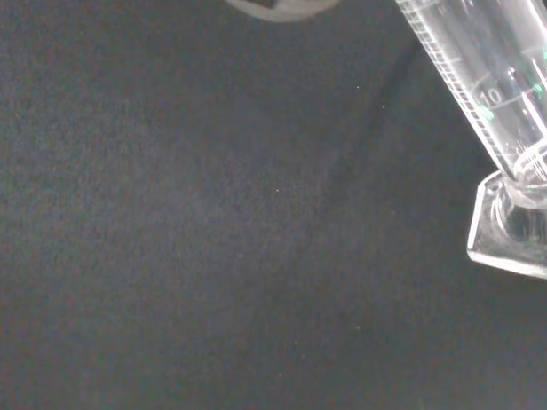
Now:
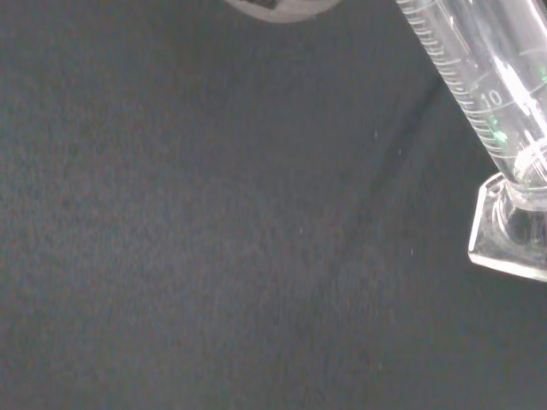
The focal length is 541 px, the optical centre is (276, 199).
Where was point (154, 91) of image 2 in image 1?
[112, 36]
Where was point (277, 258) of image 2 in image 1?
[252, 220]
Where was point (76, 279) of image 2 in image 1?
[36, 241]
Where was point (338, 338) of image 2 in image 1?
[316, 301]
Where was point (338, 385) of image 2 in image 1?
[315, 347]
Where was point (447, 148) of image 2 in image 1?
[435, 103]
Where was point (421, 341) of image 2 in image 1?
[401, 303]
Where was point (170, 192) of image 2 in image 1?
[134, 148]
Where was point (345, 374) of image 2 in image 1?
[323, 337]
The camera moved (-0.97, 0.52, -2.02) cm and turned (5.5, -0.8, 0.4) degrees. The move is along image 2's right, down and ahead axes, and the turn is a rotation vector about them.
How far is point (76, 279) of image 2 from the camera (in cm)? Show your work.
In image 1: (36, 241)
Lens distortion: small
With the camera's turn undone = (36, 241) rotated by (-5.5, 0.8, -0.4) degrees = (43, 295)
Parallax in x = 43 - 76 = -33 px
Pixels from centre = 43 - 276 = -233 px
Depth = (focal length * move right - pixels from centre * move ahead) / parallax = (541 * (-0.97) - (-233) * (-2.02)) / (-33) = (-524.77 - 470.66) / (-33) = -995.43 / (-33) = 30.2 cm
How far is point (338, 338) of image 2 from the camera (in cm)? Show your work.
In image 1: (316, 301)
Lens distortion: small
With the camera's turn undone = (316, 301) rotated by (-5.5, 0.8, -0.4) degrees = (326, 356)
Parallax in y = 356 - 338 = 18 px
Pixels from centre = 356 - 199 = 157 px
Depth = (focal length * move down - pixels from centre * move ahead) / parallax = (541 * 0.52 - 157 * (-2.02)) / 18 = (281.32 - (-317.14)) / 18 = 598.46 / 18 = 33.2 cm
